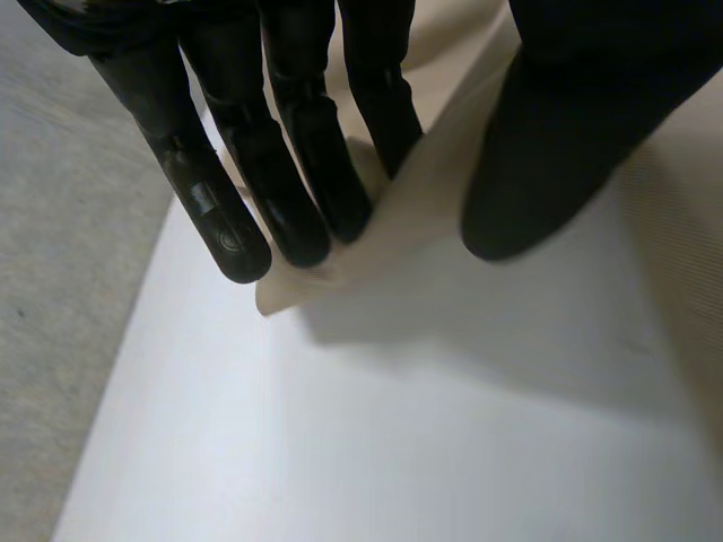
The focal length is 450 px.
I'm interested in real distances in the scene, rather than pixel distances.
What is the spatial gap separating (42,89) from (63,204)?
119 millimetres

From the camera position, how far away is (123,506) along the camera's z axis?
337mm

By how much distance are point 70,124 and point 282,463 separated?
0.458m

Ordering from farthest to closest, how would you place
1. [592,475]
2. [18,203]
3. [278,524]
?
[18,203] > [278,524] > [592,475]

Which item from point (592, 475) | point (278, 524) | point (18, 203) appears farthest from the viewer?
point (18, 203)

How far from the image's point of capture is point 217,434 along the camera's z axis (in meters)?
0.259

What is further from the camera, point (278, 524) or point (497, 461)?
point (278, 524)

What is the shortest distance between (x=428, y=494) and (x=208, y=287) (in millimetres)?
260

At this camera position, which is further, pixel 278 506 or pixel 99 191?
pixel 99 191

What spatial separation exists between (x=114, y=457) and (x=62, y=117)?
0.352 m

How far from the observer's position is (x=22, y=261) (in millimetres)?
446

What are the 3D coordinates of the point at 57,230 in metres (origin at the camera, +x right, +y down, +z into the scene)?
(-0.323, -0.046, 0.464)

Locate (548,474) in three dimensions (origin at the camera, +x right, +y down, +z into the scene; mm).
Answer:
(50, 54, 118)

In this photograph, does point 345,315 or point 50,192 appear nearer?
point 345,315

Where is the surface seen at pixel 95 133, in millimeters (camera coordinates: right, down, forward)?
(-295, -156, 485)

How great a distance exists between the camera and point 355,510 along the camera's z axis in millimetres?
162

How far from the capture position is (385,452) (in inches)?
6.34

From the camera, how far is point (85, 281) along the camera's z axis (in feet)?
1.577

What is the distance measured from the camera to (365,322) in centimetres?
19.5

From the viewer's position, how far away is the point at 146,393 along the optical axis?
380mm

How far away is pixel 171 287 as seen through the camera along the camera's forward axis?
0.426 metres

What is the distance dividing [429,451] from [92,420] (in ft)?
1.559

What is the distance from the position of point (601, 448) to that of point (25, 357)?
0.528m
